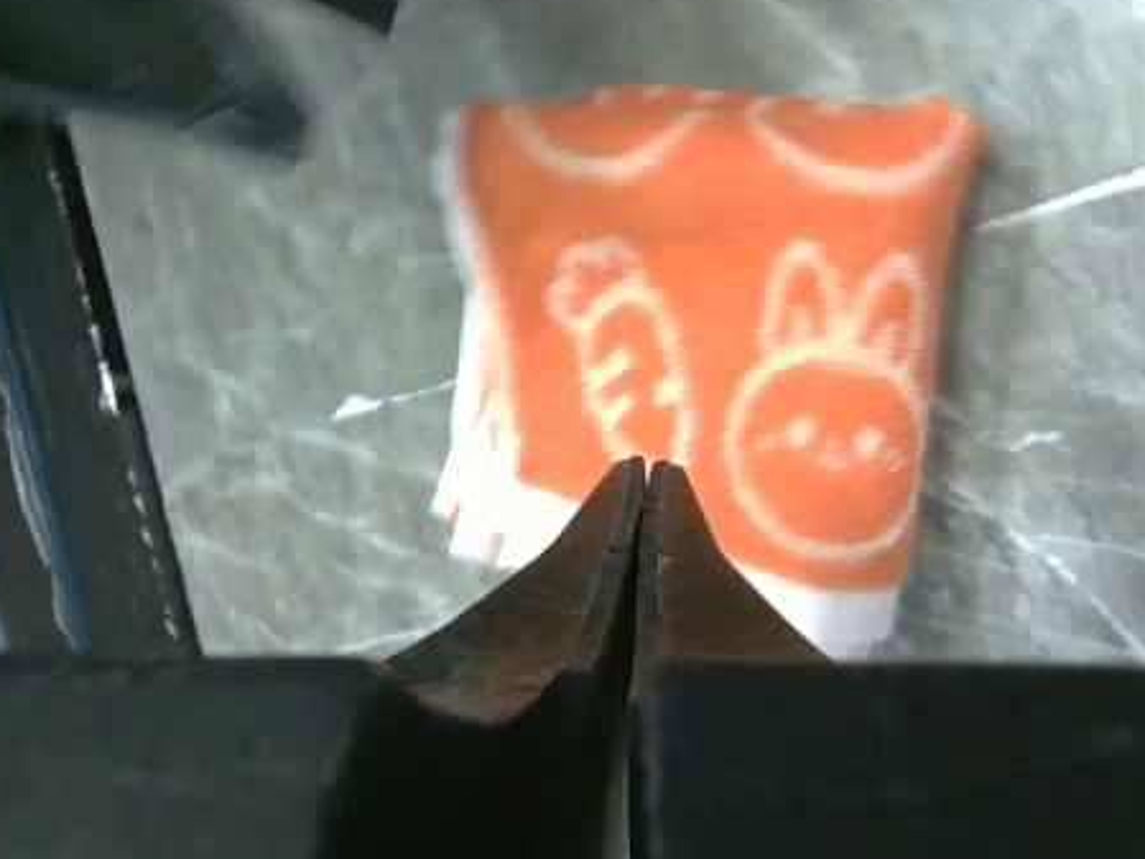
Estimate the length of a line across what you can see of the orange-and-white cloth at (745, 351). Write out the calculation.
Physical size ≈ 11.9 cm
Edges: (467, 304), (935, 384)
Size in pixels = √((935 - 467)² + (384 - 304)²) = 475 px
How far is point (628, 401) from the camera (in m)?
0.247
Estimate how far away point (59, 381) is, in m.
0.417
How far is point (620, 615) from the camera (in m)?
0.091
